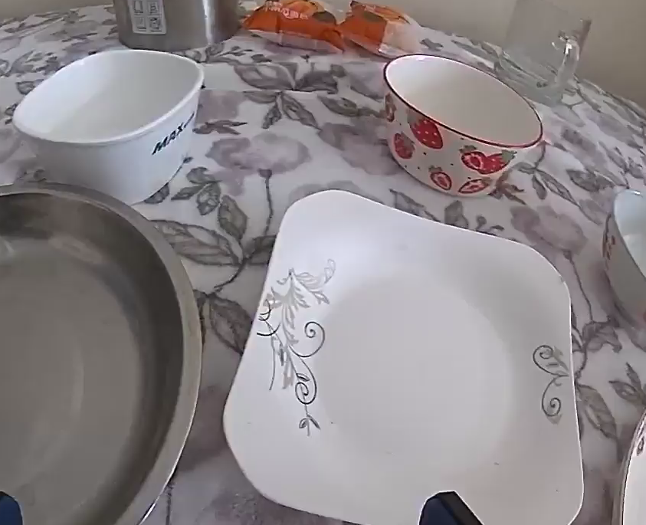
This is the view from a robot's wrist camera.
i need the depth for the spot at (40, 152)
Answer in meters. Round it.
0.23 meters, roughly.
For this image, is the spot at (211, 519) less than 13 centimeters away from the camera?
no
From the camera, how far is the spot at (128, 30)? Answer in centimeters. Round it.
It's 40 centimeters away.
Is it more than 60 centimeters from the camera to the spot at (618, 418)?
no
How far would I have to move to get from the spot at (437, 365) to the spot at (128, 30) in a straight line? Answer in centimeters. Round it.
I get 41 centimeters.
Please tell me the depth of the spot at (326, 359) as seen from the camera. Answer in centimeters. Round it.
Close to 22 centimeters.
